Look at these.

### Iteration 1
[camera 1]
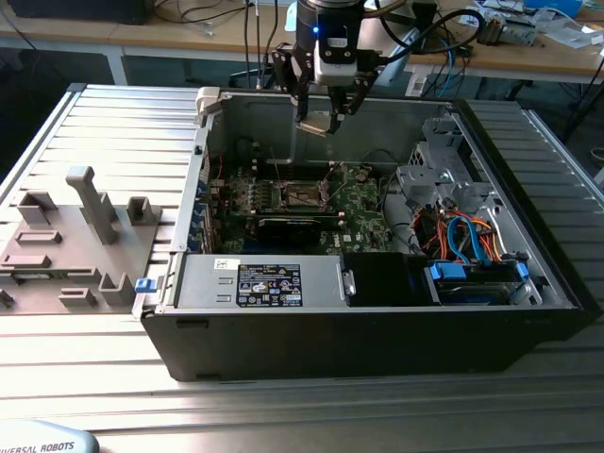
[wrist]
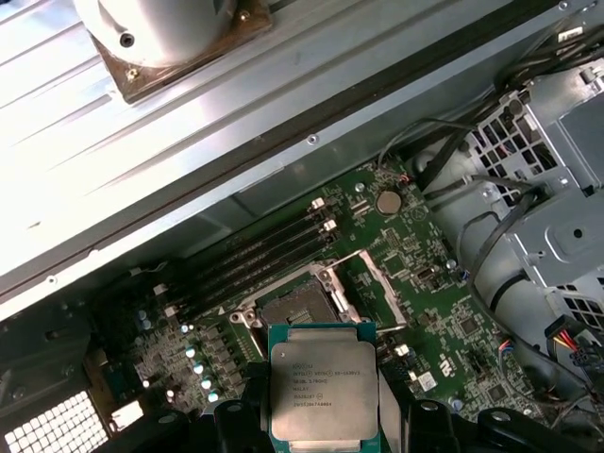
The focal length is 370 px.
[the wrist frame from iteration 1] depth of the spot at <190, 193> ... 175 mm
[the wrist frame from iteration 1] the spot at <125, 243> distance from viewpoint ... 172 mm

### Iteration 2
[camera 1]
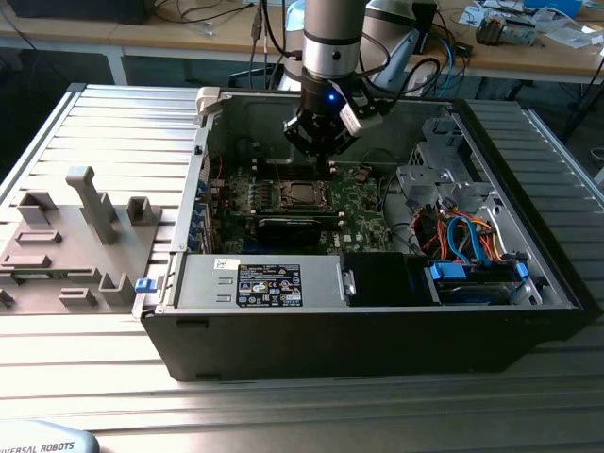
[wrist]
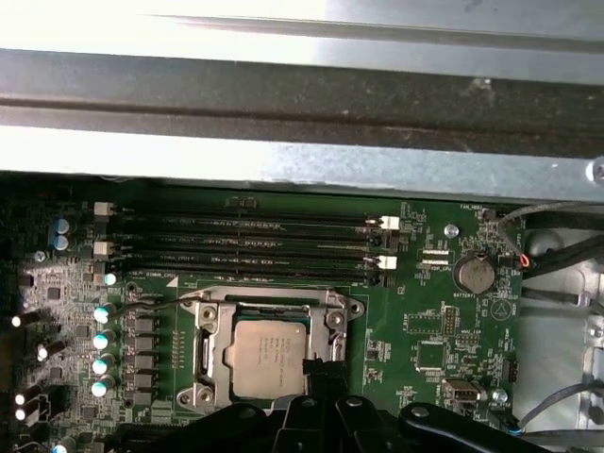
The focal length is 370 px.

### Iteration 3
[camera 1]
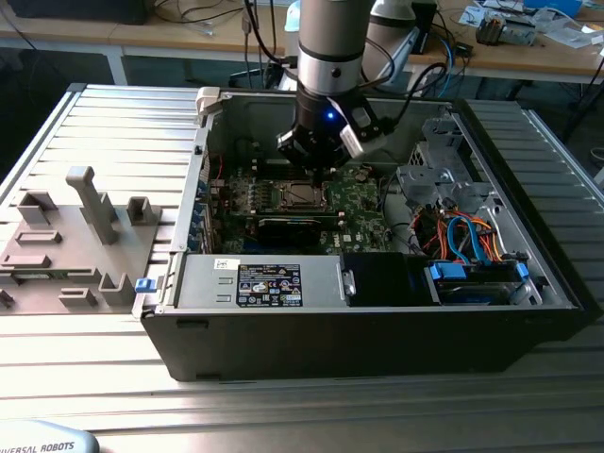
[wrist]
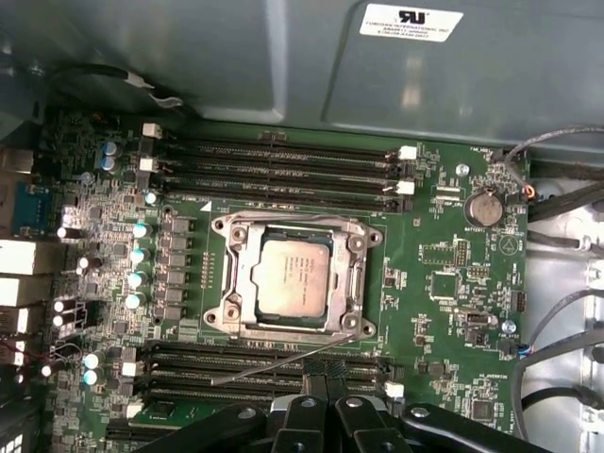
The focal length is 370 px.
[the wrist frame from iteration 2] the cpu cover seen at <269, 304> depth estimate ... 208 mm
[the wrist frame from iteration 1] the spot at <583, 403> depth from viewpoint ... 290 mm
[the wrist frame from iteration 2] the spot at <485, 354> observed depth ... 215 mm
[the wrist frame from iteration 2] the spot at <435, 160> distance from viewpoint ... 60 mm
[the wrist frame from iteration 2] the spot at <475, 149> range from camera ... 60 mm
